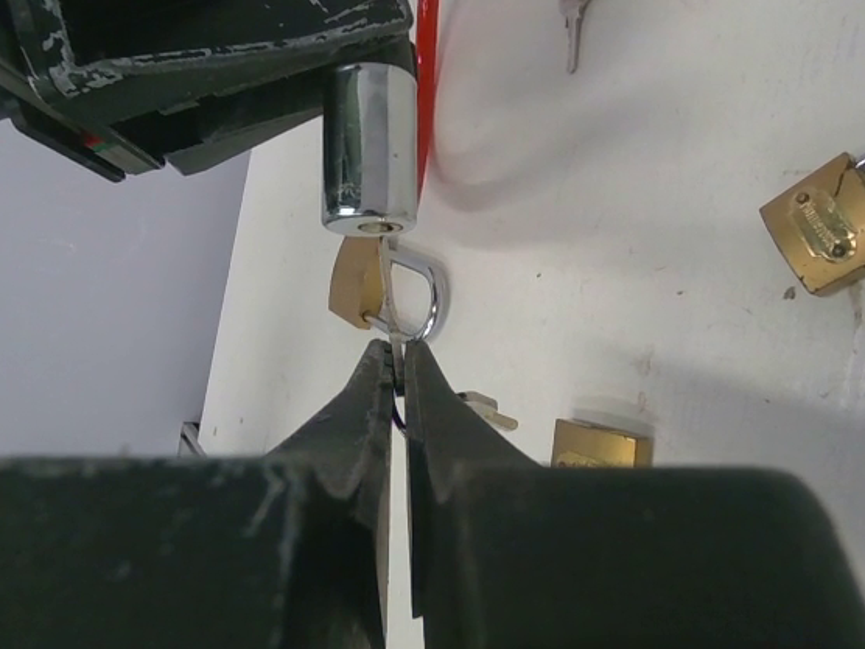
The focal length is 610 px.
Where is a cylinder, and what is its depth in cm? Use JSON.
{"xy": [371, 100], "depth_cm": 15.3}
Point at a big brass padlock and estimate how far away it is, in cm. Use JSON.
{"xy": [834, 226], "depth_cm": 15.6}
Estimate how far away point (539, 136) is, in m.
0.277
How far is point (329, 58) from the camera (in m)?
0.152
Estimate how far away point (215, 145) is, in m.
0.179
